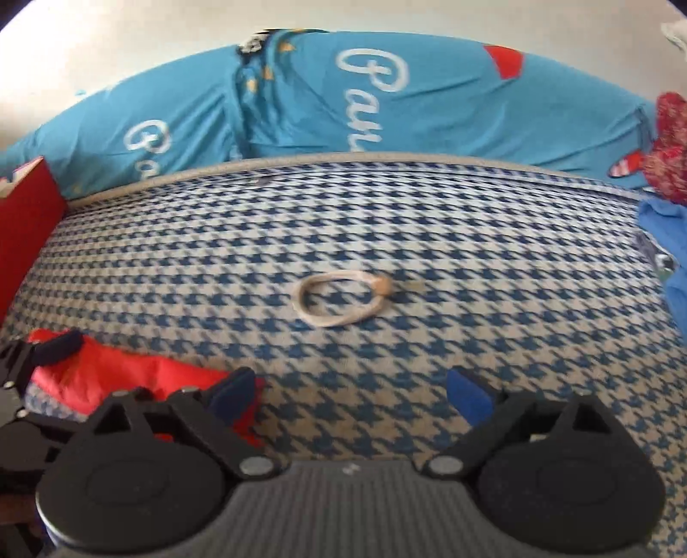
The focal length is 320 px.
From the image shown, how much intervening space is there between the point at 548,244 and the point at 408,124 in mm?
216

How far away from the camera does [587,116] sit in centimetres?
30.8

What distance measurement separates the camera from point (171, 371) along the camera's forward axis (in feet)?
0.62

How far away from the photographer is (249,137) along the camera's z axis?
0.35 m

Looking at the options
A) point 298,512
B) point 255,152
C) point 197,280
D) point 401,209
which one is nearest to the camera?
point 298,512

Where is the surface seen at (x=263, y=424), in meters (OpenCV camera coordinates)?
(-0.057, 0.083, 0.190)

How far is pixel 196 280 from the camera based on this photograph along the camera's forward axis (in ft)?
0.87

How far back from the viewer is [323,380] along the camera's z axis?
0.682ft

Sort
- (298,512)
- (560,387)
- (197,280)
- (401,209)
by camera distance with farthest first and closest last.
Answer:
1. (401,209)
2. (197,280)
3. (560,387)
4. (298,512)

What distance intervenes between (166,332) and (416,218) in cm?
25.1

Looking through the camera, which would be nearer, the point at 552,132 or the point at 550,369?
the point at 550,369

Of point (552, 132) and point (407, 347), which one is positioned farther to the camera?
point (552, 132)

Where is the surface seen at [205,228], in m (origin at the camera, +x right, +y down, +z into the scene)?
(-0.154, -0.071, 0.307)

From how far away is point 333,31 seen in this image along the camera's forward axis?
1.065 feet

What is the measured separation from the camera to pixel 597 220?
0.991 feet

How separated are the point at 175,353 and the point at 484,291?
0.25m

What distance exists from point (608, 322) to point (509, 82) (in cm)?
30.9

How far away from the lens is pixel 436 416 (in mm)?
190

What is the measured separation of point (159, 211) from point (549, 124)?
52.5cm

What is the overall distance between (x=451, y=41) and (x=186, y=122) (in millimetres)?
360

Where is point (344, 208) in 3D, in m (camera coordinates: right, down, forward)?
(-0.008, -0.088, 0.313)

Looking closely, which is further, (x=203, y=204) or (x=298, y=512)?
(x=203, y=204)

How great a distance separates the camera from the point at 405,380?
20.6cm
